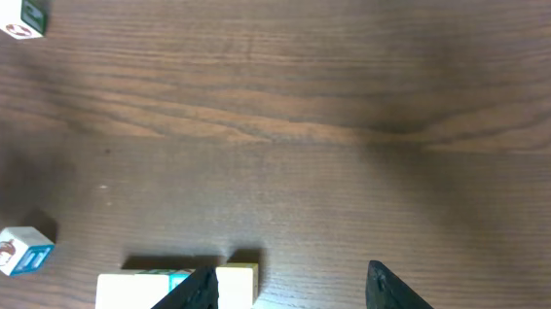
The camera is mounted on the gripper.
### To line up with the cube at (18, 16), does the gripper go right or left?
A: right
B: left
B

### With the gripper held still, toward which side of the image should the snail-picture block at (18, 253) be moved to come in line with it?
A: left
B: right
B

### The direction from the cube at (18, 16) to the snail-picture block at (18, 253) in the image: down or up?
A: up
B: down
B

